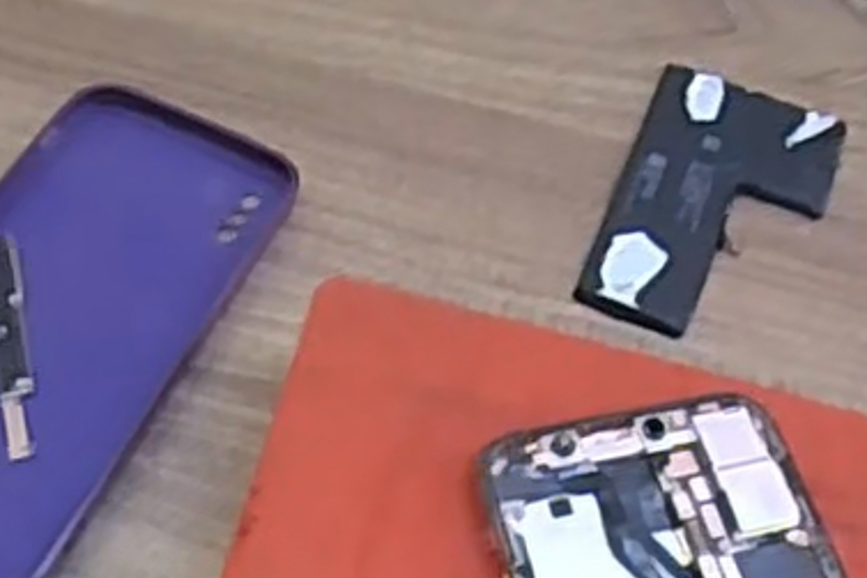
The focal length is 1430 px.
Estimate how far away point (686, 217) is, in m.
0.409
